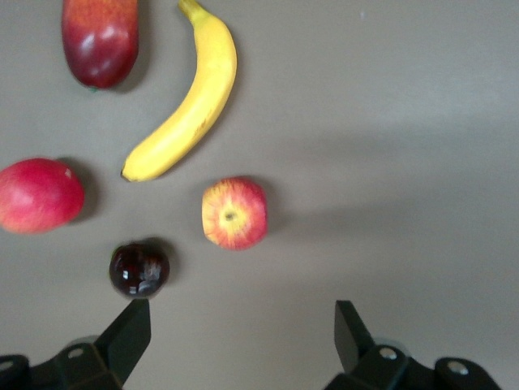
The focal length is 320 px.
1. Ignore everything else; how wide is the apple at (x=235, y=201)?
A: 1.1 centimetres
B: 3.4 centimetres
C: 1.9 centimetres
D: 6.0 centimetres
D
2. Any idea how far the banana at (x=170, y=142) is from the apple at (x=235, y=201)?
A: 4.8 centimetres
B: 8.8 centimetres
B
